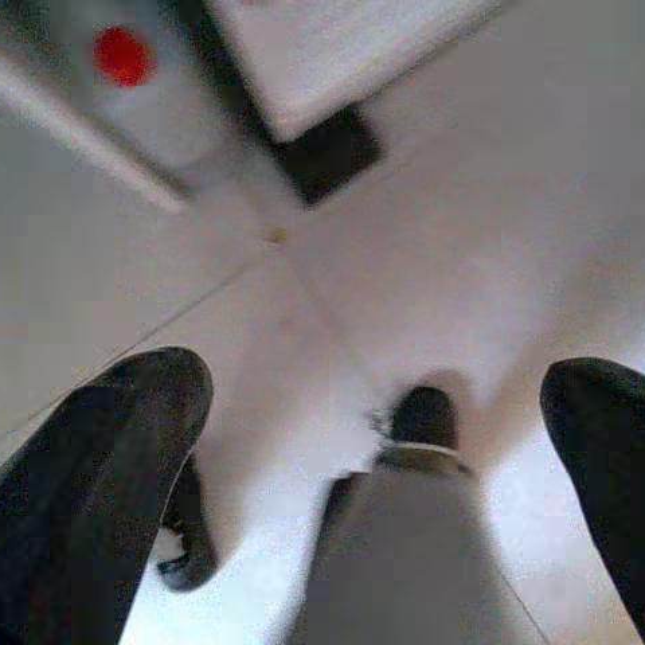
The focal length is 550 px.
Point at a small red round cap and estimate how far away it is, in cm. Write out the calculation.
Pixel: (121, 55)
Endpoints: (106, 79), (137, 37)
Apparent size = sqrt((137 - 106)^2 + (79 - 37)^2) = 52 px
Actual size: about 4.0 cm
Distance from the camera = focal length * actual size / apparent size = 550 * 4.0 / 52 = 42.3 cm
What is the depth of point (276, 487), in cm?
62.0
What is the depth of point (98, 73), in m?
0.414
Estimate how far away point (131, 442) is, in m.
0.070
